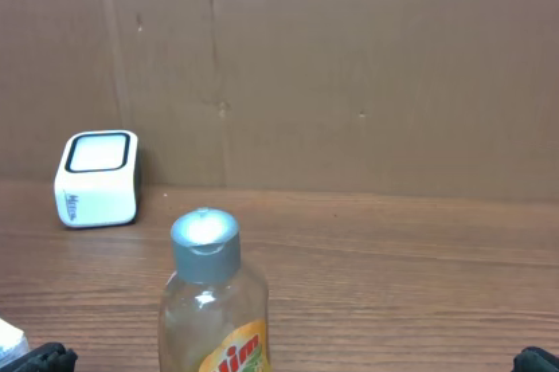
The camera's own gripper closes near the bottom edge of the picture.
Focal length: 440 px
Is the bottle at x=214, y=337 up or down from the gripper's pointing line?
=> down
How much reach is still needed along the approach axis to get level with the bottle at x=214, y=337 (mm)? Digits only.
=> 89
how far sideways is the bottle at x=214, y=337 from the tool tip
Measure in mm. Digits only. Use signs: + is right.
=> -43
